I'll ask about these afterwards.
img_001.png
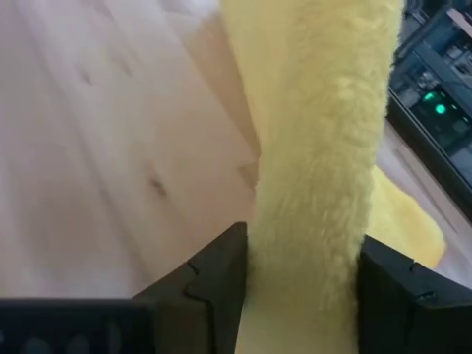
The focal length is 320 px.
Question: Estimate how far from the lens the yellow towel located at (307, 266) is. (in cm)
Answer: 8.2 centimeters

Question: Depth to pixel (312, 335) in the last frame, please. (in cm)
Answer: 8.3 centimeters

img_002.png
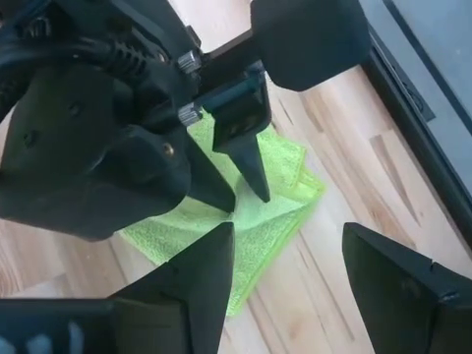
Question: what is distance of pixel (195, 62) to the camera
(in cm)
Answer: 14.0 centimeters

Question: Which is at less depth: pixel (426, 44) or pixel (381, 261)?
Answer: pixel (381, 261)

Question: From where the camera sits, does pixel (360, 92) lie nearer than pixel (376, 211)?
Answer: no

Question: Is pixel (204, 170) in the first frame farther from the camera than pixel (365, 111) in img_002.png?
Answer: no

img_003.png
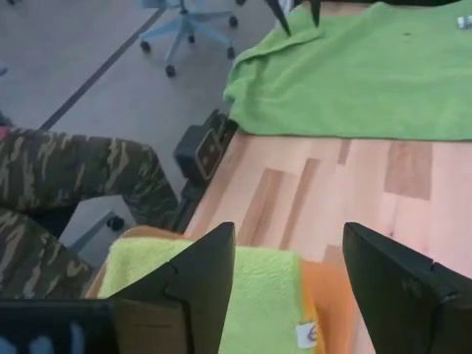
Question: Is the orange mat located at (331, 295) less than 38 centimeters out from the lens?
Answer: yes

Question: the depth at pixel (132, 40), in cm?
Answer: 225.3 centimeters

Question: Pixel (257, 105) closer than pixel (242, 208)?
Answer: no

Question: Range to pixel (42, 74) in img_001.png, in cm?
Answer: 16.6 centimeters

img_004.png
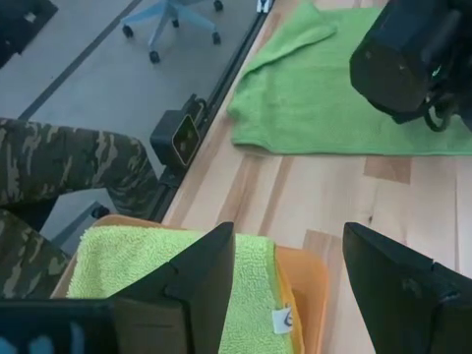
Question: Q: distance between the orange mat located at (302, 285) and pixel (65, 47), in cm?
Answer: 238.2 centimeters

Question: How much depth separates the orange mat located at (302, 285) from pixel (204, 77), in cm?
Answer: 150.1 centimeters

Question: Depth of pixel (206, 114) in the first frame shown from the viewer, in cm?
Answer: 21.0 centimeters

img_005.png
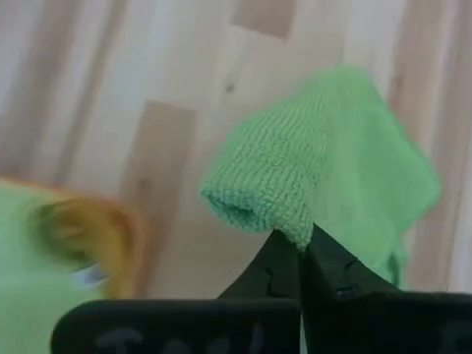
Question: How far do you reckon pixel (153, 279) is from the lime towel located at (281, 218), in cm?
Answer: 15.7 centimeters

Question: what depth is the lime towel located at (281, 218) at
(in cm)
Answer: 9.1 centimeters

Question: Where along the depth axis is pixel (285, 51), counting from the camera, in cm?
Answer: 24.2 centimeters

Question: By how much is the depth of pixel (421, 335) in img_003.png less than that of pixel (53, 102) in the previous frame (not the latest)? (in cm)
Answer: 174.8 centimeters

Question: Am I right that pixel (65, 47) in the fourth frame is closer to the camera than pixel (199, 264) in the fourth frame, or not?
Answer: no

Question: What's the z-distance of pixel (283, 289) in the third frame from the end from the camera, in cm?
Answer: 20.2 centimeters

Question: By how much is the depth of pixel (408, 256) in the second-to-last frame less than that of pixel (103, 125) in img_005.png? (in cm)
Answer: 15.4 centimeters

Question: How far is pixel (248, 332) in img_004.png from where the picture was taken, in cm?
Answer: 20.8 centimeters

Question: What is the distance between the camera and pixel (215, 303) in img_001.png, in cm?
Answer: 6.1 centimeters

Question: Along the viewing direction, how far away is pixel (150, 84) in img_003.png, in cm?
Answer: 190.3 centimeters

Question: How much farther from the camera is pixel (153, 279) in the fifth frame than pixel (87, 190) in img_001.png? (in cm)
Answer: 7.8 centimeters

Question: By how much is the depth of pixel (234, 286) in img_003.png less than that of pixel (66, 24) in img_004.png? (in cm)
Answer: 207.9 centimeters

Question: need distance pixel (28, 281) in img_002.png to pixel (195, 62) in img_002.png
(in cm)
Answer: 20.1 centimeters

